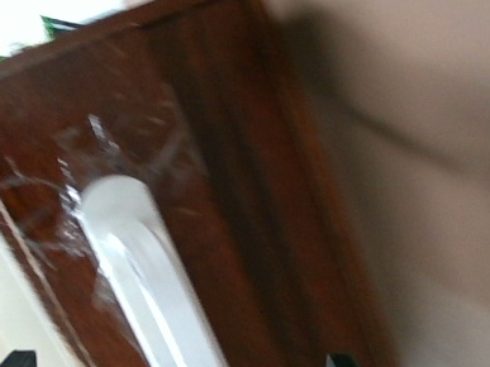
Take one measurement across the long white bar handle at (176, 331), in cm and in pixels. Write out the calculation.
Actual span ~ 4.0 cm
Edge pixels: (141, 347), (206, 318)
Span in the image = sqrt((206 - 141)**2 + (347 - 318)**2) = 71 px
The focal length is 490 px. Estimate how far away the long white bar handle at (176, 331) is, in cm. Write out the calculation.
Distance = focal length * actual span / span in the image = 490 * 4.0 / 71 = 27.6 cm
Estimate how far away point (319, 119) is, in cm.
33.8
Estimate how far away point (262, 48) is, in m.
0.34
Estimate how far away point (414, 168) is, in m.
0.27
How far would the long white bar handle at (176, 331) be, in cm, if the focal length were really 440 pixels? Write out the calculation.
Distance = focal length * actual span / span in the image = 440 * 4.0 / 71 = 24.8 cm
